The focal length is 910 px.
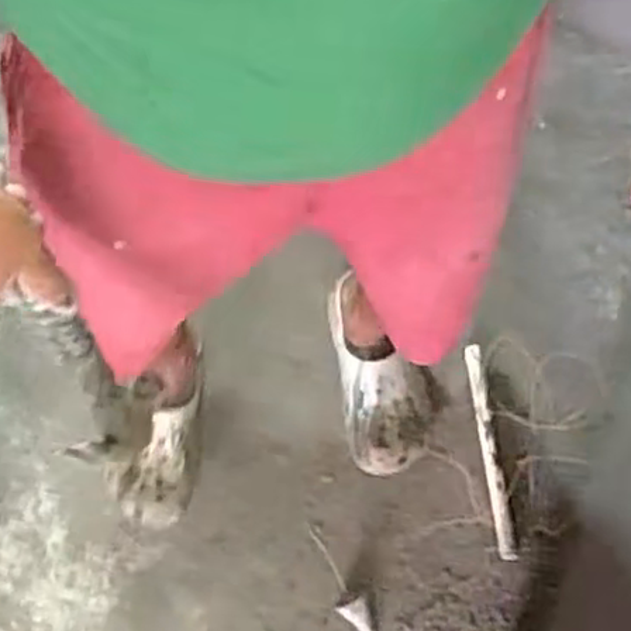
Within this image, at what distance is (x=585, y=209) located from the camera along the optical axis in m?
1.480

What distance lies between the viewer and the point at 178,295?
30.26 inches

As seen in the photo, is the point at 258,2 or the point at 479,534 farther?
the point at 479,534

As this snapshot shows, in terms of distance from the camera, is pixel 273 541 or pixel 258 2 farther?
pixel 273 541

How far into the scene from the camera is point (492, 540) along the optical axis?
1293mm

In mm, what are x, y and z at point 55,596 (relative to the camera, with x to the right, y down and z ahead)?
(-350, 373, 1272)

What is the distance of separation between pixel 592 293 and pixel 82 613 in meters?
0.870

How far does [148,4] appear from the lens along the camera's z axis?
0.311m

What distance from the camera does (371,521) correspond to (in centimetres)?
132.5

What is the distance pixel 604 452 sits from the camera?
1337 mm

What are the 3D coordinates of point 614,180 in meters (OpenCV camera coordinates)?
(0.489, -0.221, 1.489)

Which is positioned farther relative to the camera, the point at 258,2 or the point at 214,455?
the point at 214,455

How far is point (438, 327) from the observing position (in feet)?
2.976

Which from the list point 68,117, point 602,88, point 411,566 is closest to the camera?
point 68,117

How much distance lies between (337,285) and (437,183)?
711mm

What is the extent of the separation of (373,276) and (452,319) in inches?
3.54

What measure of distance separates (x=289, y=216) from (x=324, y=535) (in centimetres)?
74.4

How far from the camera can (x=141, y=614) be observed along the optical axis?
126.5cm

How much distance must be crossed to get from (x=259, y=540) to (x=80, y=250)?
28.57 inches

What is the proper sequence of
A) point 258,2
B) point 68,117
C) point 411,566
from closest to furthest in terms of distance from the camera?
1. point 258,2
2. point 68,117
3. point 411,566

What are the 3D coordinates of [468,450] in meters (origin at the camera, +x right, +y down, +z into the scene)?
(0.215, 0.186, 1.331)

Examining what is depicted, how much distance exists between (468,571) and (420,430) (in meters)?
0.193

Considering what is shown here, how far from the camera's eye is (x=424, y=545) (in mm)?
1303
